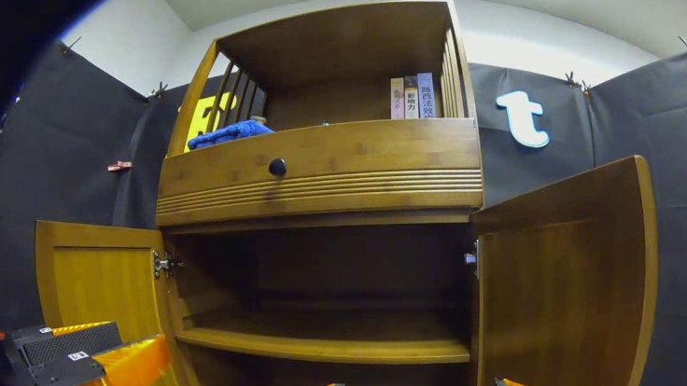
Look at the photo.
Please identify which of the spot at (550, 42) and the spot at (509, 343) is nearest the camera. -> The spot at (509, 343)
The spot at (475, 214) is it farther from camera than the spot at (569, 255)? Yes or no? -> Yes
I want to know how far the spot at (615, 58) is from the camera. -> 38.9 in
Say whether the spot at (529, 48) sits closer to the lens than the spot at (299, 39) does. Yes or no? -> No
